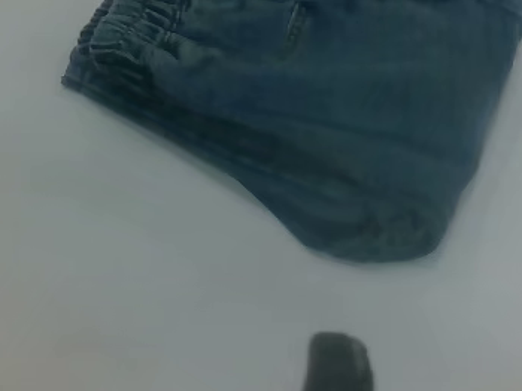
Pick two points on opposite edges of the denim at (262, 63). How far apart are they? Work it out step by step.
True span ≈ 25.5 cm
Endpoints: (100, 6), (483, 141)
Span in the image = √((483 − 100)² + (141 − 6)²) = 406 px
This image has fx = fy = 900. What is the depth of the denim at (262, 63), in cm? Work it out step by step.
Distance from the camera = focal length × true span / span in the image = 900 × 25.5 / 406 = 56.5 cm
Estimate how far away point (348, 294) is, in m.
0.47
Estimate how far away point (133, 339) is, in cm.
44.9
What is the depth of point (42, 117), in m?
0.54
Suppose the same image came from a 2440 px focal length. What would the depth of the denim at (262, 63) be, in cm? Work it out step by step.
Distance from the camera = focal length × true span / span in the image = 2440 × 25.5 / 406 = 153.3 cm
